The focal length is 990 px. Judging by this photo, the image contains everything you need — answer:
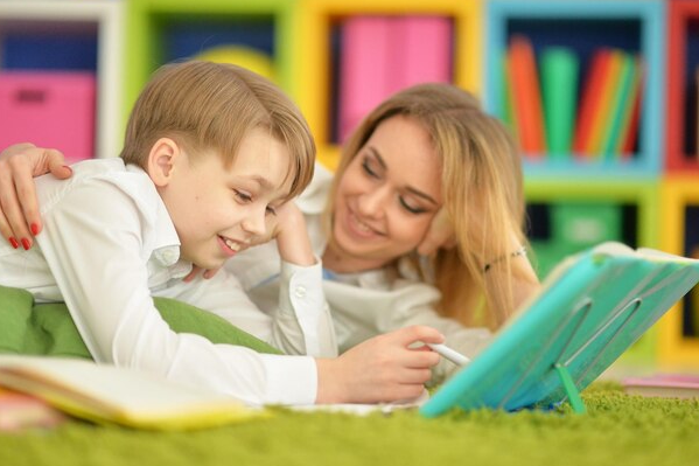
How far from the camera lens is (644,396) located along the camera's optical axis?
1322 mm

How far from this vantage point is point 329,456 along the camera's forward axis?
0.70 metres

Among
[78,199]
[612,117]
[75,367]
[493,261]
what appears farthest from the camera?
[612,117]

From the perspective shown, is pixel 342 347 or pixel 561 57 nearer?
pixel 342 347

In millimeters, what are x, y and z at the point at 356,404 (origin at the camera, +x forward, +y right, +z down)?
(1068, 8, 185)

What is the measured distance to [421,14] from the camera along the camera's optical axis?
9.25ft

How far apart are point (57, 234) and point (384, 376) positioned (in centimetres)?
39

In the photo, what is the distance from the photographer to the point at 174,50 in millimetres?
3245

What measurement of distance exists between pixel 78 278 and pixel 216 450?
41 centimetres

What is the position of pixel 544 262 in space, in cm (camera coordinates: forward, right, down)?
(279, 55, 8)

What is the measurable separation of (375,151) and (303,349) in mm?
399

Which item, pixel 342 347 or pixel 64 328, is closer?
pixel 64 328

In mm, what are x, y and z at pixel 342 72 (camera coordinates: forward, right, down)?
(3005, -21, -484)

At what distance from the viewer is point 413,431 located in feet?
2.67

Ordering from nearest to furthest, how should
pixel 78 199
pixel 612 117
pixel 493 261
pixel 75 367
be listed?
pixel 75 367
pixel 78 199
pixel 493 261
pixel 612 117

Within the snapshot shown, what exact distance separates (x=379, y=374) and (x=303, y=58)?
1900 mm

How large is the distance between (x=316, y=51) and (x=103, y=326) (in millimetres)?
1996

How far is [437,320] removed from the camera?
1.65 m

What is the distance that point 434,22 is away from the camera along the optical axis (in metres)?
2.81

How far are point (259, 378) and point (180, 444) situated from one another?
32 centimetres

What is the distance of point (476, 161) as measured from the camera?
1605 millimetres

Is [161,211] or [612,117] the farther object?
[612,117]

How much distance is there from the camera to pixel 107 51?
2.86 m
